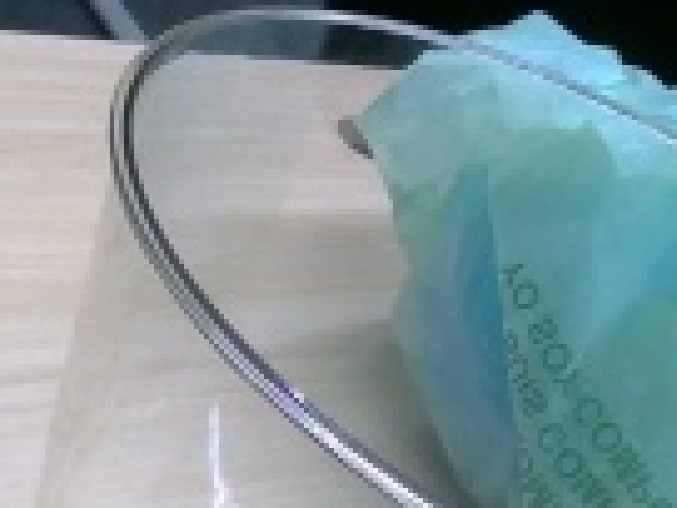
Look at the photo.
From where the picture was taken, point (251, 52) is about 20.2 centimeters away.
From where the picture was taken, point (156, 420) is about 14.1 centimeters away.
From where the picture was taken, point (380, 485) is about 12.1 centimeters away.
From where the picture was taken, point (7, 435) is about 31.5 centimeters away.
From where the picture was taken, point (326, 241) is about 22.1 centimeters away.
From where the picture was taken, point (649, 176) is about 20.7 centimeters away.
